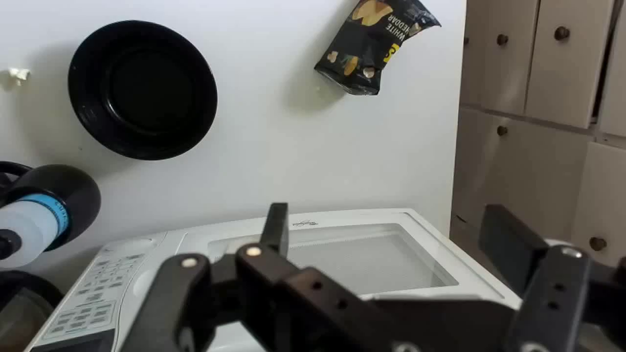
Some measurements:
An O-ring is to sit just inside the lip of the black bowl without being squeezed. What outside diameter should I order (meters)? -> Approximately 0.167 m.
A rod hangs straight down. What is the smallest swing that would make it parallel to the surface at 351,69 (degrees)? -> Approximately 63°.
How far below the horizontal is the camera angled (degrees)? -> Approximately 68°.
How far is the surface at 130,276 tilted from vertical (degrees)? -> Approximately 2°.
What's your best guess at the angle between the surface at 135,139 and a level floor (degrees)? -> Approximately 61°.
